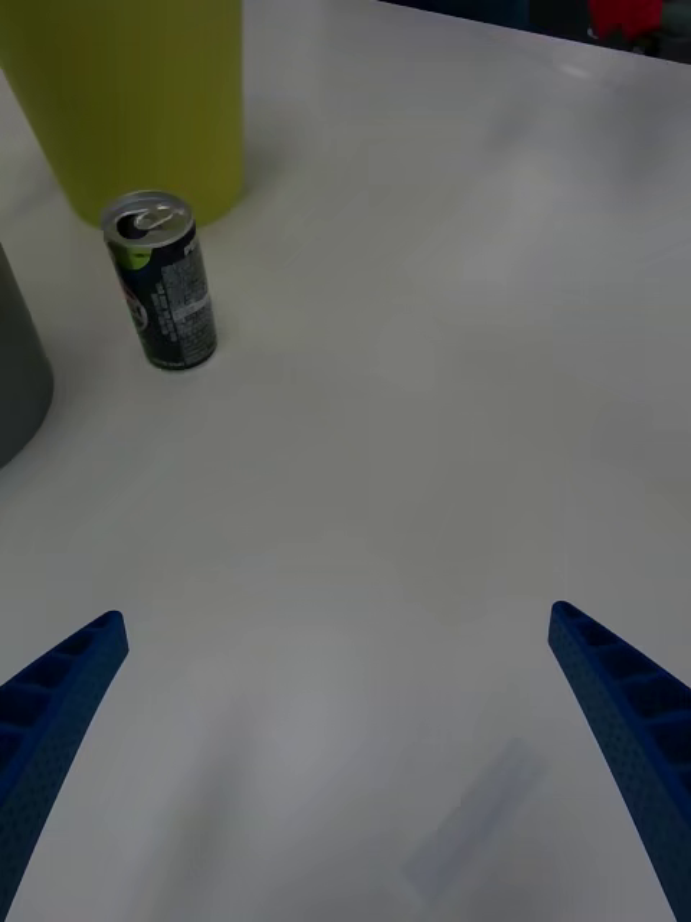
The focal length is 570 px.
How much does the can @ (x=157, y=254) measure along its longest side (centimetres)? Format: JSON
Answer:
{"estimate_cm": 11.0}
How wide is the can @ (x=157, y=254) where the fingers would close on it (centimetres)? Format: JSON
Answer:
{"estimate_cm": 4.9}
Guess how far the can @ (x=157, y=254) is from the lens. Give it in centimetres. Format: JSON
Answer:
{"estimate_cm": 31.2}
